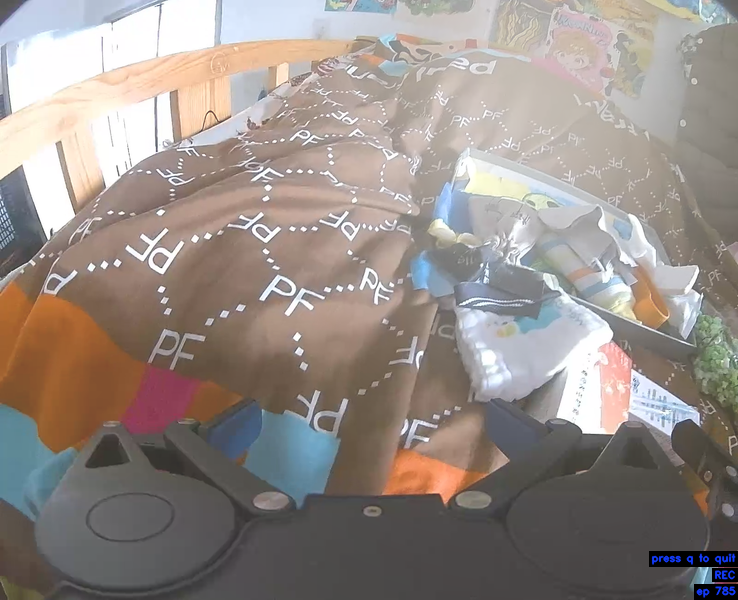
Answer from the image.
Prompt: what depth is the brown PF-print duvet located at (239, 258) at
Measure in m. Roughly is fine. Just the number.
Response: 0.21

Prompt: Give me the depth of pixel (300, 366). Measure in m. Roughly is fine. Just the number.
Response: 0.20

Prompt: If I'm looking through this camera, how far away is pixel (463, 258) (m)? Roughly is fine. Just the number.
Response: 0.29

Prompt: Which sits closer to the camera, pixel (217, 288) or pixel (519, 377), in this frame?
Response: pixel (217, 288)

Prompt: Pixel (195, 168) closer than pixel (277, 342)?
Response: no

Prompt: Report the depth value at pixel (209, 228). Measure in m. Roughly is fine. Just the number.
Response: 0.21

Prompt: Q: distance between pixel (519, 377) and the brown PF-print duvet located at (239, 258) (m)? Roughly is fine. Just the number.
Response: 0.20

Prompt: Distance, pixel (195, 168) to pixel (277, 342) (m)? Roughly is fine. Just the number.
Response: 0.23

